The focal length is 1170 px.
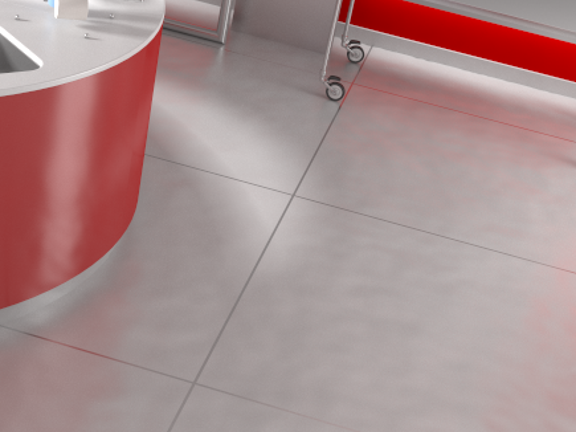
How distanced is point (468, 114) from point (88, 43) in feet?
9.84

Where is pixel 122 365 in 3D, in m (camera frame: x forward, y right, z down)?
(3.83, -0.54, 0.49)

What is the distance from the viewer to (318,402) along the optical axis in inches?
152

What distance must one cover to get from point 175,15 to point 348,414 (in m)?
3.65

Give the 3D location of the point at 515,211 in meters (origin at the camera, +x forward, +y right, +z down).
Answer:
(5.42, 1.05, -0.02)

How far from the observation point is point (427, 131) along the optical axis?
6.06 meters

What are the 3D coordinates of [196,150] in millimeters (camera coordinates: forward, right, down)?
(5351, -416, -298)

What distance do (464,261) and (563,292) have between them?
1.39 feet

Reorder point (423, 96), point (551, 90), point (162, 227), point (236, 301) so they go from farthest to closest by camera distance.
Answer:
point (551, 90) > point (423, 96) > point (162, 227) > point (236, 301)

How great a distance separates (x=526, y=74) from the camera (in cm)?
692

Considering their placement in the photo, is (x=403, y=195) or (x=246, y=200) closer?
(x=246, y=200)

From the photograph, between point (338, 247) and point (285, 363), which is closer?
point (285, 363)

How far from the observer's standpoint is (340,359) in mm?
4098

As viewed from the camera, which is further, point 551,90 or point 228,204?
point 551,90

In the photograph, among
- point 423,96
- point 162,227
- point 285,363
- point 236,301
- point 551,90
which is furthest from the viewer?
point 551,90

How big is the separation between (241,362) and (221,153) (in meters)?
1.61

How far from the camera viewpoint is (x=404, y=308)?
4.48m

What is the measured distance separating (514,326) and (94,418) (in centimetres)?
175

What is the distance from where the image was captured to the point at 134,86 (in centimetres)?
399

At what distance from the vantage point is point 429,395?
401 centimetres

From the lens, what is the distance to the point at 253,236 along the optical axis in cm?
475

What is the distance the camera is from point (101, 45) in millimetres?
3859

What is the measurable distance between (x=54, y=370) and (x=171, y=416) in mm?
415
